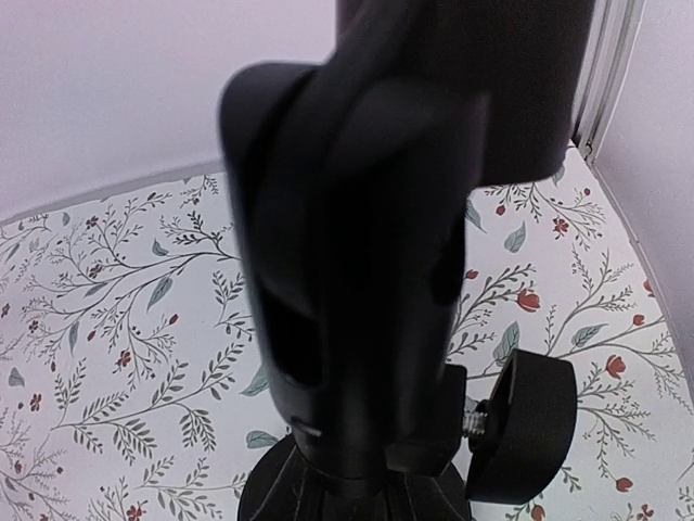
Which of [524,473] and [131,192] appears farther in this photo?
[131,192]

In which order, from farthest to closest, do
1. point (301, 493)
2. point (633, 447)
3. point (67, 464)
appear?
1. point (67, 464)
2. point (633, 447)
3. point (301, 493)

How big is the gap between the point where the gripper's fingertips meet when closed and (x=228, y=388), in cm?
14.5

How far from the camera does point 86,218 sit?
33.4 centimetres

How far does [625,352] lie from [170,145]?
430 mm

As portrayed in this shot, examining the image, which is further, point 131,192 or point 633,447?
point 131,192

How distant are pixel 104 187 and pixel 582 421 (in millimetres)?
494

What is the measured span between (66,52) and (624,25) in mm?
501

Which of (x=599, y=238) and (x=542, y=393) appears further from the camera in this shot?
(x=599, y=238)

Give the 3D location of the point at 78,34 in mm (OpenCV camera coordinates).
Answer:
(-239, -199, 225)

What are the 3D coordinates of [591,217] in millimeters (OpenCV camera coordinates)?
(193, -32, 248)

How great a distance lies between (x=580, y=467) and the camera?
0.510 feet

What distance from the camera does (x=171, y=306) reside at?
254mm

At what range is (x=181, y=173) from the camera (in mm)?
349

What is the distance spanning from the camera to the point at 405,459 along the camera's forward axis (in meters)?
0.06

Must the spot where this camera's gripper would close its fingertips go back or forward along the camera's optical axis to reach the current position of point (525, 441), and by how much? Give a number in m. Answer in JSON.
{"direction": "back", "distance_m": 0.028}

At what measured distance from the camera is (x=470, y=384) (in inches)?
7.72

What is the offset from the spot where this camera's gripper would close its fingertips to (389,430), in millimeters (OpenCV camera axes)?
(6, -23, -36)

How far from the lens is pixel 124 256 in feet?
0.96

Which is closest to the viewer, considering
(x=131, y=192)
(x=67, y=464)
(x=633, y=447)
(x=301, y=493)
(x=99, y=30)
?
(x=301, y=493)

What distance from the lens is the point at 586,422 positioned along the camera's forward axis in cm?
16.9

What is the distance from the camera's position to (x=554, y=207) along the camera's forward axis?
0.26 m

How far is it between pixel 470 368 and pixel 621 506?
0.13 meters

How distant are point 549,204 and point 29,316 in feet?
1.59

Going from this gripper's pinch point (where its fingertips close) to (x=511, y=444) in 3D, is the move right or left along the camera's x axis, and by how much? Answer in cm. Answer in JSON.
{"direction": "right", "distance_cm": 3.3}

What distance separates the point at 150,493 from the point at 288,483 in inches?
7.27

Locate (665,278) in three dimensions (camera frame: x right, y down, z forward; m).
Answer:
(0.267, 0.017, 0.231)
